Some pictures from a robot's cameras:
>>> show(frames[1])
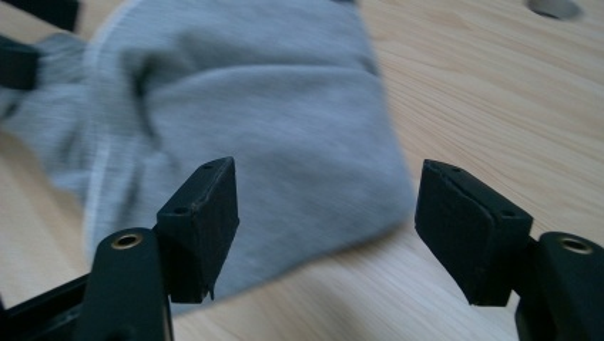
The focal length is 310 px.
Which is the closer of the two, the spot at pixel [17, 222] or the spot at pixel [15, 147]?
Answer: Going with the spot at pixel [17, 222].
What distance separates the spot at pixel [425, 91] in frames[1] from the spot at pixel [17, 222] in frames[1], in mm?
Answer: About 264 mm.
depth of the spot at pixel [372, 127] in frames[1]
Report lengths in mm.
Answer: The depth is 195 mm.
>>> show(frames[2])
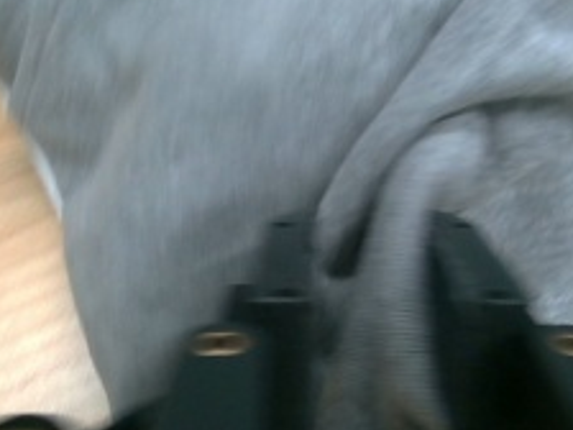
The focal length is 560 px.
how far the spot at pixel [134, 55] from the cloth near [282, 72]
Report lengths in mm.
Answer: About 35 mm, straight-line.
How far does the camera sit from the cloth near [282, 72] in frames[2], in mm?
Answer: About 109 mm from the camera.
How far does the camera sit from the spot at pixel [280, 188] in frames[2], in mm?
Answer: Roughly 111 mm.
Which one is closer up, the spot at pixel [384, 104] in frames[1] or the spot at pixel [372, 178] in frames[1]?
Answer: the spot at pixel [372, 178] in frames[1]
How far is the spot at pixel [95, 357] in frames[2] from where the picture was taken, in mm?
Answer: It's 122 mm away.
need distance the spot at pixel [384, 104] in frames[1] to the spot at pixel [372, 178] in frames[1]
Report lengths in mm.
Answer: Close to 66 mm.
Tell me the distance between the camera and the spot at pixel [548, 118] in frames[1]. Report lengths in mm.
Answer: Roughly 210 mm.
